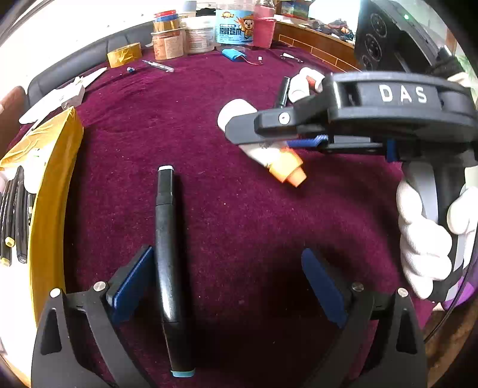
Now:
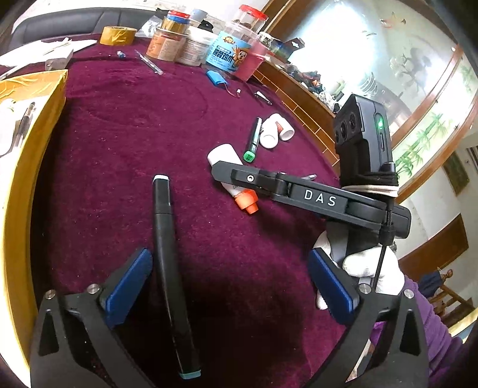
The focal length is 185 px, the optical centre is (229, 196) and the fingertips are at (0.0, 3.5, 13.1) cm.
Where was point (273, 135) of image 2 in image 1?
[302, 89]
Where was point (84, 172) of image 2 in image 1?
[102, 185]
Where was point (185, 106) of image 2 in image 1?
[199, 91]
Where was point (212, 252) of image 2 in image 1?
[228, 238]
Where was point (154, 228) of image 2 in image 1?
[154, 221]
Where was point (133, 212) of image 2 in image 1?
[142, 210]
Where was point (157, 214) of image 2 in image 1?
[157, 206]
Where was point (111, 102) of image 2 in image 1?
[124, 115]
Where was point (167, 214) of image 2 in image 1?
[166, 203]
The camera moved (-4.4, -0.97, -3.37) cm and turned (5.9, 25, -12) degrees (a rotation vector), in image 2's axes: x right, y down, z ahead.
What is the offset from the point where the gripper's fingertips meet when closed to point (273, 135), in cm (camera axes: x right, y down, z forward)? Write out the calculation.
Same point in image 1: (302, 89)
Lens distortion: too large to triangulate
Depth by eye ≈ 27.1 cm
Right of the camera ≈ 6.8 cm
Down from the camera ≈ -9.4 cm
From the fingertips = (right, down, depth) - fingertips = (6.8, -9.4, 27.1) - (0.0, 3.5, 13.1) = (6.8, -12.9, 14.0) cm
Is that point where the fingertips would close? no
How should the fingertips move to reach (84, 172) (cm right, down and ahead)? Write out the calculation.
Same point in image 1: (102, 185)
Lens distortion: noticeable, but triangulation still works here
With the camera's turn undone = (102, 185) rotated by (-5.9, -25, 12) degrees = (-72, 150)
Disparity in x = -72 - 84 = -156 px
Pixels from centre = -72 - 229 = -301 px
Depth = (focal length * move right - pixels from centre * move ahead) / disparity = (185 * (-4.4) - (-301) * (-3.37)) / (-156) = (-814 - 1014.37) / (-156) = -1828.37 / (-156) = 11.7 cm
Right of the camera ≈ -12.0 cm
Down from the camera ≈ -1.9 cm
From the fingertips = (right, down, depth) - fingertips = (-12.0, -1.9, 11.7) - (0.0, 3.5, 13.1) = (-12.0, -5.4, -1.4) cm
Is that point where the fingertips would close? no
